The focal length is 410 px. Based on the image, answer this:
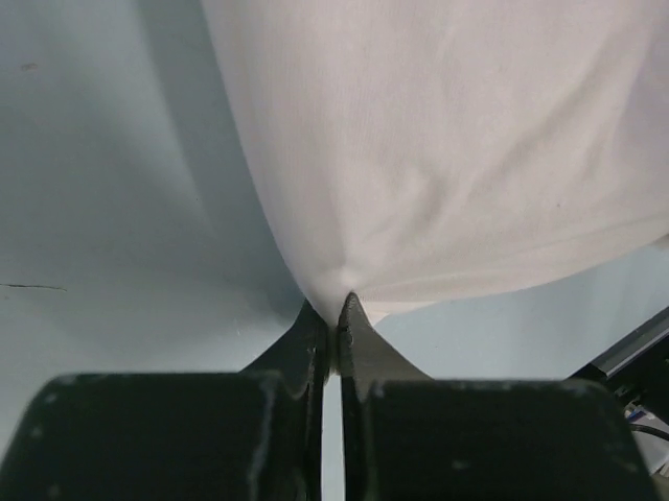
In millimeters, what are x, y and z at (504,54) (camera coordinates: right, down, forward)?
(58, -69, 140)

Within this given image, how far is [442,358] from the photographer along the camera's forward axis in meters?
0.215

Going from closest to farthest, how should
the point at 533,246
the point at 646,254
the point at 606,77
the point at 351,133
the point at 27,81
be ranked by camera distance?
the point at 27,81
the point at 351,133
the point at 606,77
the point at 533,246
the point at 646,254

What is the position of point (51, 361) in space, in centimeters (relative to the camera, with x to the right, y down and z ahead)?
(-8.1, 3.1, 11.5)

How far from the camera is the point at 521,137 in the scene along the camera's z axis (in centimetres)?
16.0

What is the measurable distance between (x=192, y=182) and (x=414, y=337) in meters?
0.127

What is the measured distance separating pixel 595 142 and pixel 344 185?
0.122m

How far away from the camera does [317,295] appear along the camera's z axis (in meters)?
0.136

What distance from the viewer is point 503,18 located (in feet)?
0.437

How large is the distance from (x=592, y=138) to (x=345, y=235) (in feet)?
0.400

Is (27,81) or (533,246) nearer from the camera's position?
(27,81)

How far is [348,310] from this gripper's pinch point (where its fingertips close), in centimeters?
2.8

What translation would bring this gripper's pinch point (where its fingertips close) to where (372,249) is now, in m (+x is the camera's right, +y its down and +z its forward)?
(0.014, -0.019, 0.000)

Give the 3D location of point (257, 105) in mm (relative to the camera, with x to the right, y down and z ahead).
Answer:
(-22, -41, 113)

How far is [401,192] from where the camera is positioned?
0.486 feet

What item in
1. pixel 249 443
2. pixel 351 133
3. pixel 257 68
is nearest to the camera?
pixel 249 443

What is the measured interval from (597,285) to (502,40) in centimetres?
19.2

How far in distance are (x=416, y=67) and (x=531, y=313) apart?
0.553ft

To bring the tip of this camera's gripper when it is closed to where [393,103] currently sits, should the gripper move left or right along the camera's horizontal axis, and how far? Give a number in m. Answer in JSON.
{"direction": "right", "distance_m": 0.020}

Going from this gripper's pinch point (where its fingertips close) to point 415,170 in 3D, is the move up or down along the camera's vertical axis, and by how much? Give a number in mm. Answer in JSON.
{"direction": "up", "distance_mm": 48}

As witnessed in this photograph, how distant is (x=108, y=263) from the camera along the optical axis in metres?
0.109

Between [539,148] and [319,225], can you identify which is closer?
[319,225]

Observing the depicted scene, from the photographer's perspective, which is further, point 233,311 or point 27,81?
point 233,311

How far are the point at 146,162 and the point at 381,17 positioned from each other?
0.077 metres

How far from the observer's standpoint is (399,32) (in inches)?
4.79

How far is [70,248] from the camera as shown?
103mm

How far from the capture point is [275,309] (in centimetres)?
14.5
